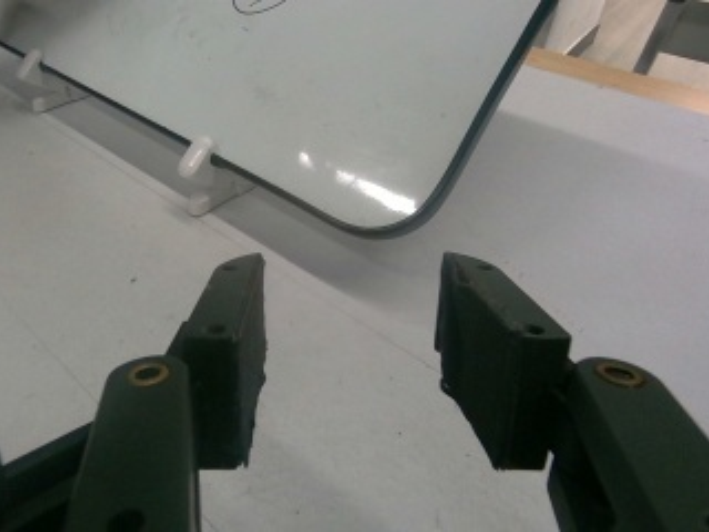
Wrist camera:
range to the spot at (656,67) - 163.7cm
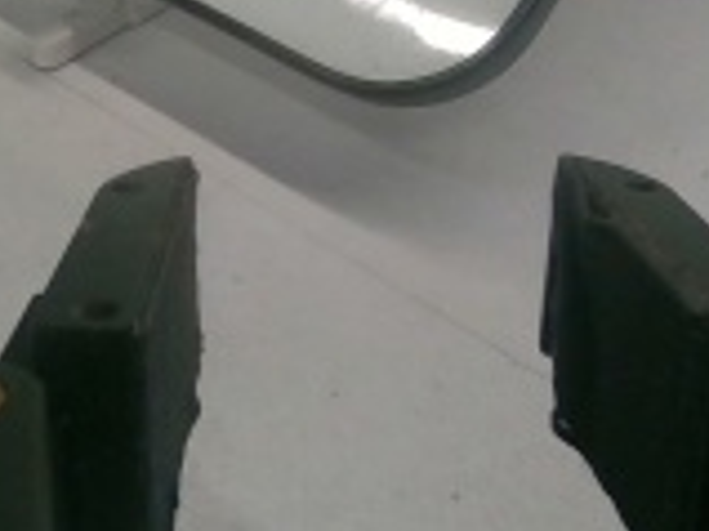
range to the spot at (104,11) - 24.1cm
